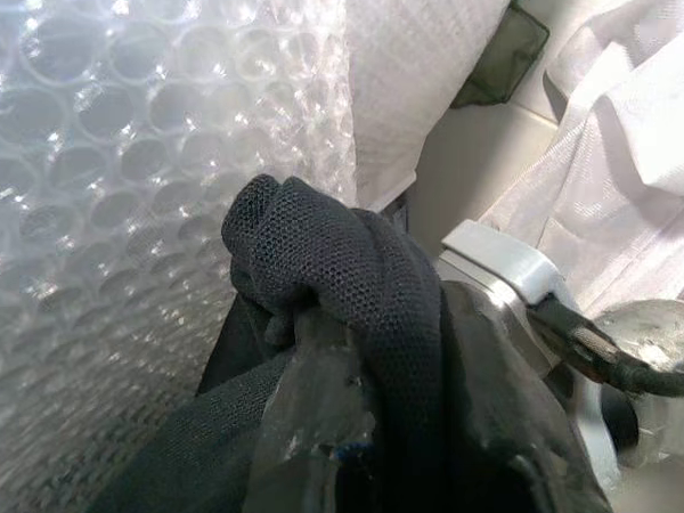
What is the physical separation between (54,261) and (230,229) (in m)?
0.034

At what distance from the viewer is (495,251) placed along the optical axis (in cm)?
13.0

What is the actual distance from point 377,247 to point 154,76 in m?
0.048

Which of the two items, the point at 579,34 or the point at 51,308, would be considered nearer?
the point at 51,308

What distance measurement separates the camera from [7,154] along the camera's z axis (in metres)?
0.073

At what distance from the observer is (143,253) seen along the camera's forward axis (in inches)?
3.97

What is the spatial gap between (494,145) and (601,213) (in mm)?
160

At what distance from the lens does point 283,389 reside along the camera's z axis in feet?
0.219

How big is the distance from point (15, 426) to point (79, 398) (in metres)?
0.017

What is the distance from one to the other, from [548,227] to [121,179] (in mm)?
421

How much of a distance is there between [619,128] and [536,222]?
0.120 m

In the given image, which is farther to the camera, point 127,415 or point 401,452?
point 127,415

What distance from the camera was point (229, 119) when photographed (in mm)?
92

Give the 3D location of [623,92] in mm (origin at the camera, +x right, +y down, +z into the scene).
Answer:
(212, -124, 341)

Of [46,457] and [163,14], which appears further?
[46,457]

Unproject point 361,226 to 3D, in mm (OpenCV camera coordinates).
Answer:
(4, -5, 81)

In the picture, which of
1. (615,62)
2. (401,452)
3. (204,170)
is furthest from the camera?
(615,62)

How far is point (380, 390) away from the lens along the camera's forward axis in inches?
2.60

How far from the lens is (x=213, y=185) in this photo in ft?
0.329

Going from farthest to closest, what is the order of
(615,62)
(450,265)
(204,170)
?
1. (615,62)
2. (450,265)
3. (204,170)

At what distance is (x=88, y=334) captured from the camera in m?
0.112

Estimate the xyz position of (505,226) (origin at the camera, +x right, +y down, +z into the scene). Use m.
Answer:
(0.170, -0.031, 0.475)

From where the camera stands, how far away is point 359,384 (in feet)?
0.198
